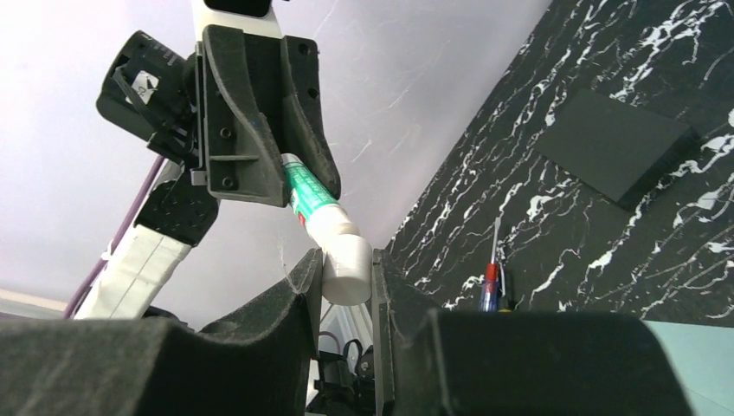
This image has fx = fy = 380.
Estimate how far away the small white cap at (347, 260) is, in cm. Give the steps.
Physical size ≈ 2.7 cm
Edge pixels: (347, 234), (347, 305)
Apparent size = 305 - 234 = 71 px
Depth = focal length * physical size / apparent size = 380 * 2.7 / 71 = 14.5 cm
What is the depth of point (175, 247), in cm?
34.8
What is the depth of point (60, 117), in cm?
59.1
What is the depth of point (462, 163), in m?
0.700
